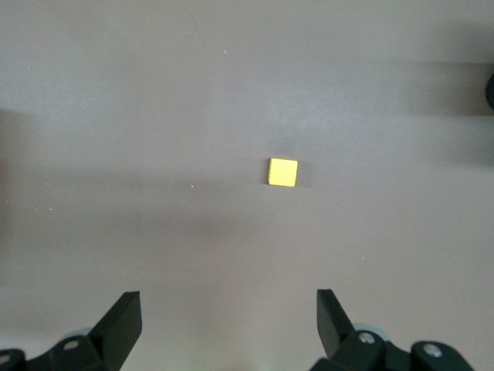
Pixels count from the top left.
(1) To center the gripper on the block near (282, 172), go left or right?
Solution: Right.
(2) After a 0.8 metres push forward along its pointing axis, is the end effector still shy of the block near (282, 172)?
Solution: Nope.
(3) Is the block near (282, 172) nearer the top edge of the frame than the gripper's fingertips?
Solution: Yep.
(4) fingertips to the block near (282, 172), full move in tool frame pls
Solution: Right by 0.079 metres, up by 0.039 metres and forward by 0.411 metres.
